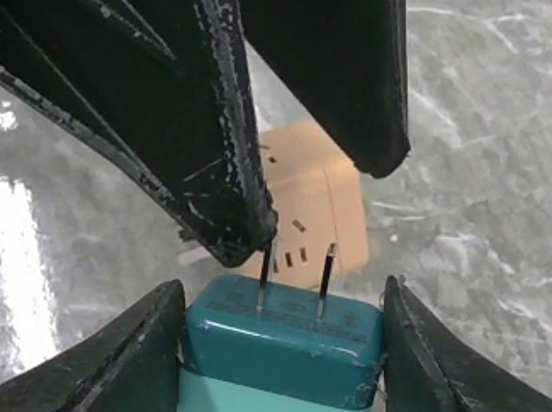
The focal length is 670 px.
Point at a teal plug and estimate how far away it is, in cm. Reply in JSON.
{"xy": [282, 361], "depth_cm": 13.1}
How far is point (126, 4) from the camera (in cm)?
11.1
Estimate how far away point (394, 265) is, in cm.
36.3
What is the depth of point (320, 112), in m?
0.173
